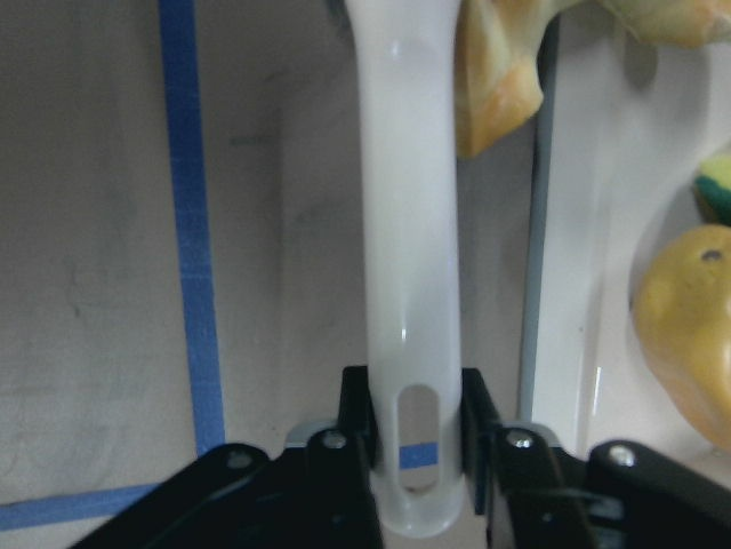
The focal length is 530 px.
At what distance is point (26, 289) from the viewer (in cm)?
16.6

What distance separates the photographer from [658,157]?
0.21 m

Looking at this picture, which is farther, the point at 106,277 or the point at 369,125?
the point at 106,277

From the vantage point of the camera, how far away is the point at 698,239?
19.7 cm

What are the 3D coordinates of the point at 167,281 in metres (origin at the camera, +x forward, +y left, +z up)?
(0.176, 0.068, -0.003)

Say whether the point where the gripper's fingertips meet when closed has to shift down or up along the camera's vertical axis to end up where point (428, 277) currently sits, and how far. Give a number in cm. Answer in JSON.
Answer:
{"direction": "up", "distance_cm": 3.8}

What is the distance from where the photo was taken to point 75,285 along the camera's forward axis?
0.17 metres

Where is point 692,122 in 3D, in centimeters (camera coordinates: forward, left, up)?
(21.3, -12.7, 6.0)

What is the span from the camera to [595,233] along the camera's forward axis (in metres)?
0.21

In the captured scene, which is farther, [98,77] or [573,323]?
[573,323]

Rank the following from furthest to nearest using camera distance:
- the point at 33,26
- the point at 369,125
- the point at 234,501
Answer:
the point at 33,26 > the point at 369,125 > the point at 234,501

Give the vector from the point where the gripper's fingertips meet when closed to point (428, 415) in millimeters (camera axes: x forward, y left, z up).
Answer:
(7, -5, -6)

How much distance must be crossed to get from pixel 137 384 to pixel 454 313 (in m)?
0.11

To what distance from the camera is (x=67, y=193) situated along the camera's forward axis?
0.537ft

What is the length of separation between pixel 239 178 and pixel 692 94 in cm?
17.9

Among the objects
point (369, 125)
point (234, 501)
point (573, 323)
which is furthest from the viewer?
point (573, 323)

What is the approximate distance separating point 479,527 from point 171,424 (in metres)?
0.13

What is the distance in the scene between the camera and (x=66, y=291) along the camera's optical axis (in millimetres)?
169

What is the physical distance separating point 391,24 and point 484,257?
3.94 inches

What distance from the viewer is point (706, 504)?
91mm

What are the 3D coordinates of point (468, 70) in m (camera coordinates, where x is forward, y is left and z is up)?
(0.161, -0.028, 0.061)

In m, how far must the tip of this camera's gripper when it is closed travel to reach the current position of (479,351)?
0.06

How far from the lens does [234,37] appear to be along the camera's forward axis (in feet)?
0.55

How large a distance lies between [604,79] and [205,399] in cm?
18.7

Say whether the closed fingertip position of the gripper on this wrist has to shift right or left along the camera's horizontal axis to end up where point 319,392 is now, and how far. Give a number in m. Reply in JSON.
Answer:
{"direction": "left", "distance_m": 0.032}

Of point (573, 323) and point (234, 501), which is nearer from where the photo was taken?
point (234, 501)

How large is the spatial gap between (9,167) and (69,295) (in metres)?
0.04
